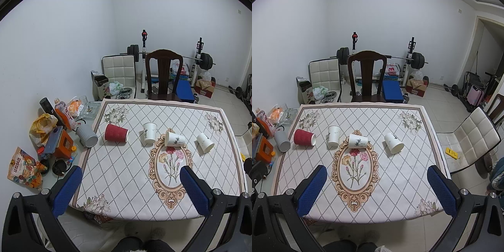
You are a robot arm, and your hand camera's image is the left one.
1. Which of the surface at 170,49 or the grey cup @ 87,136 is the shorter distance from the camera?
the grey cup @ 87,136
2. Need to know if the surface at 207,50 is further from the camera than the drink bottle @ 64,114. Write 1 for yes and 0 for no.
1
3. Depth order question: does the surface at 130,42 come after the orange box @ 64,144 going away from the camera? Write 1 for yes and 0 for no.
1
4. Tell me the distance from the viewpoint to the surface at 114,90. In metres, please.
~1.33 m
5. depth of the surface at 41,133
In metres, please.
~0.52 m
